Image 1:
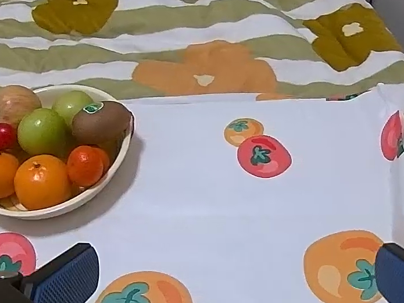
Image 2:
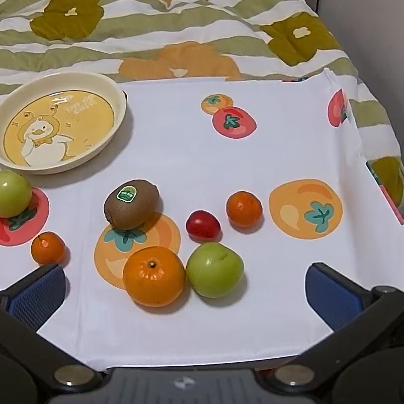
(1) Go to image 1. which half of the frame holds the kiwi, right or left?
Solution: Left
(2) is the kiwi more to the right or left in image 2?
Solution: Left
